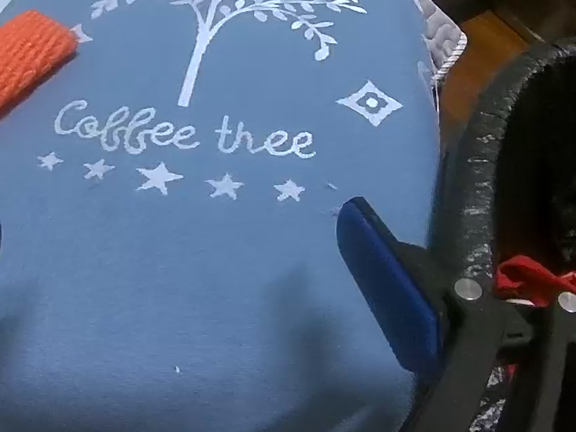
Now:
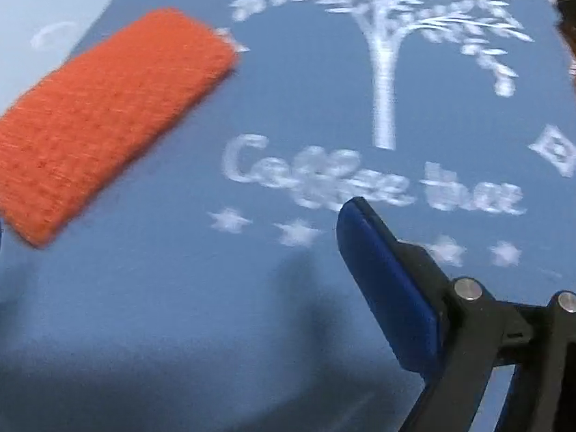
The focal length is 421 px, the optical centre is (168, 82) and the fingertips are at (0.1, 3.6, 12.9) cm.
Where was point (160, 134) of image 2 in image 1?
[9, 101]
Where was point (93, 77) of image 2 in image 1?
out of view
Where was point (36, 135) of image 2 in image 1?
out of view
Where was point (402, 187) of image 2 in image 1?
[189, 134]
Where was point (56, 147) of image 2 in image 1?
out of view
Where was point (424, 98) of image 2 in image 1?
[234, 66]
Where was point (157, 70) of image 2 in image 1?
[11, 56]
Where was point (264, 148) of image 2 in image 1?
[83, 109]
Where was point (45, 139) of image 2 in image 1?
out of view
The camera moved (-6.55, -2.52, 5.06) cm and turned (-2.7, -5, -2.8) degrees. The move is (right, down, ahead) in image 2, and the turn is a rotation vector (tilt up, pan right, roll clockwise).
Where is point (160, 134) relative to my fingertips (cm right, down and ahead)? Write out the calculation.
Same point in image 1: (9, 101)
Lens distortion: too large to triangulate
Depth by eye ≈ 18.7 cm
Right of the camera = (x − centre x) × depth / focal length = (160 − 168) × 18.7 / 421 = -0.4 cm
Down from the camera = (y − centre y) × depth / focal length = (134 − 82) × 18.7 / 421 = 2.3 cm
From the fingertips = (right, down, depth) − fingertips = (-0.4, 2.3, 18.7) − (0.1, 3.6, 12.9) = (-0.5, -1.3, 5.8) cm
Between the fingers? no
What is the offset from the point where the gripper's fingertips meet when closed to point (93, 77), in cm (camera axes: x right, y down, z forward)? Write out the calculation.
Same point in image 1: out of view, so can't triangulate
Depth by eye ≈ 19.2 cm
Right of the camera = (x − centre x) × depth / focal length = (93 − 168) × 19.2 / 421 = -3.4 cm
Down from the camera = (y − centre y) × depth / focal length = (77 − 82) × 19.2 / 421 = -0.2 cm
From the fingertips = (right, down, depth) − fingertips = (-3.4, -0.2, 19.2) − (0.1, 3.6, 12.9) = (-3.5, -3.8, 6.3) cm
Between the fingers? no
